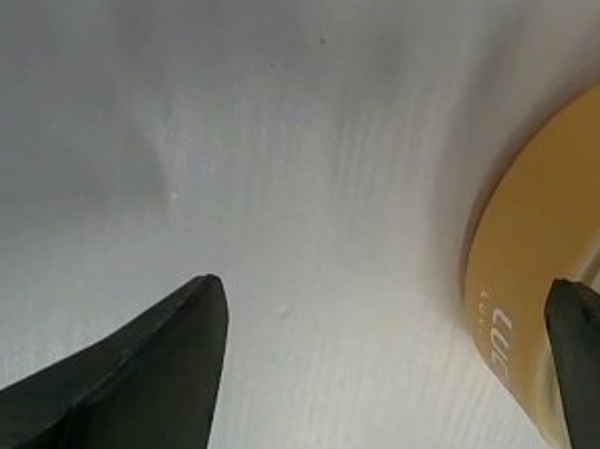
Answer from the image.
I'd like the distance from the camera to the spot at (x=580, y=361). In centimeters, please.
12.4 cm
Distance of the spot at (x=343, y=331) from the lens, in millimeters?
212 mm
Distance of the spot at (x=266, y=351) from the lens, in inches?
8.1 in
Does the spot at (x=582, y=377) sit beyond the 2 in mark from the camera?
Yes
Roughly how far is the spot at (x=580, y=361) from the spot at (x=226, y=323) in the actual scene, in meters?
0.065 m
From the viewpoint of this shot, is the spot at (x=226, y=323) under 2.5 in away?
No
